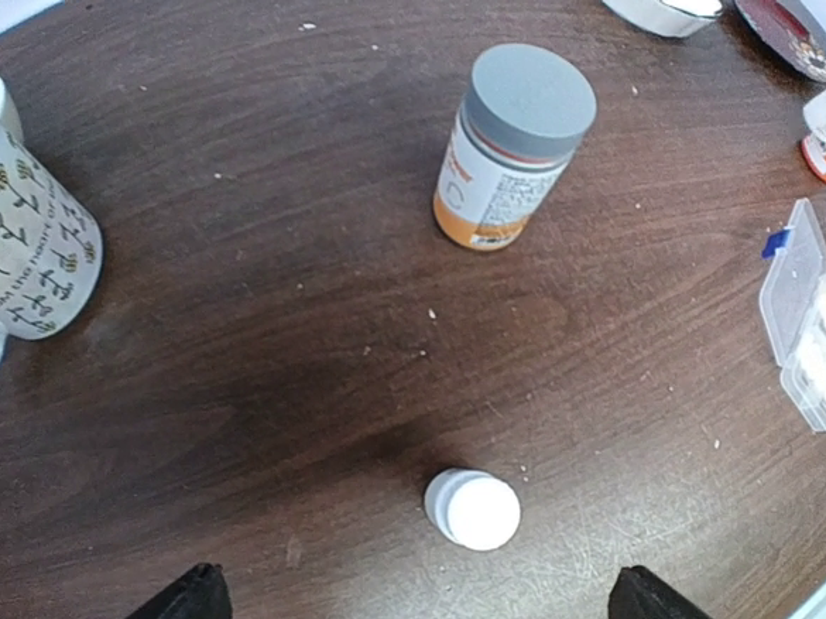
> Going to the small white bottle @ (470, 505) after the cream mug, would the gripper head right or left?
Right
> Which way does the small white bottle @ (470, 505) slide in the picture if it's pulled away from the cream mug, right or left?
Right
